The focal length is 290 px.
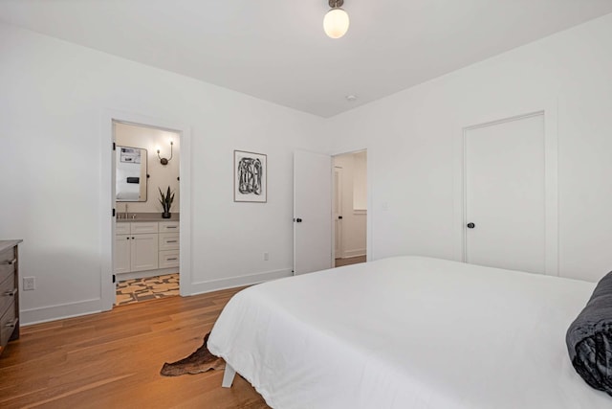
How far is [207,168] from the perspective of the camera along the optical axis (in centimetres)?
351

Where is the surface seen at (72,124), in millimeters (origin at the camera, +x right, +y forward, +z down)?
(-2174, 2674, -738)

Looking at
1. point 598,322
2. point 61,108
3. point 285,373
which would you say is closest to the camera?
point 598,322

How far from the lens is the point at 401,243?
359 cm

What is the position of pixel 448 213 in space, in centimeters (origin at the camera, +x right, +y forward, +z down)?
(156, 316, 9)

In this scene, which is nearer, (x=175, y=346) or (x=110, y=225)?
(x=175, y=346)

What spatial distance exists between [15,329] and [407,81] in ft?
14.2

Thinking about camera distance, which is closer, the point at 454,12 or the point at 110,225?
the point at 454,12

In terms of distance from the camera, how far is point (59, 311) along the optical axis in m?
2.62

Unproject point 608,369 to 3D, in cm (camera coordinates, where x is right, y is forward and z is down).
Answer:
(68, 65, 37)

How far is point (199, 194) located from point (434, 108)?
2923 mm

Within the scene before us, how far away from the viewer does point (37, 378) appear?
5.55 ft

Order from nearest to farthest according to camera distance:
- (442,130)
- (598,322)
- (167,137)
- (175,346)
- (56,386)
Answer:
(598,322)
(56,386)
(175,346)
(442,130)
(167,137)

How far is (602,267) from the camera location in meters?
2.23

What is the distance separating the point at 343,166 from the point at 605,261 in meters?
4.46

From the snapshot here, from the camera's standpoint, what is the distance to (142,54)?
2.84 metres

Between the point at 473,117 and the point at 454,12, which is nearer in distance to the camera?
the point at 454,12

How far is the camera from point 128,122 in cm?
298

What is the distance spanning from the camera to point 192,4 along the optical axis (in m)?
2.11

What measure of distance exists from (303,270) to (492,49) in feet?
11.2

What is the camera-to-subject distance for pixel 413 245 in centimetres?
346

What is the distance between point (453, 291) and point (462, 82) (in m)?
2.52

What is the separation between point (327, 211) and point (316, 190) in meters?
0.42
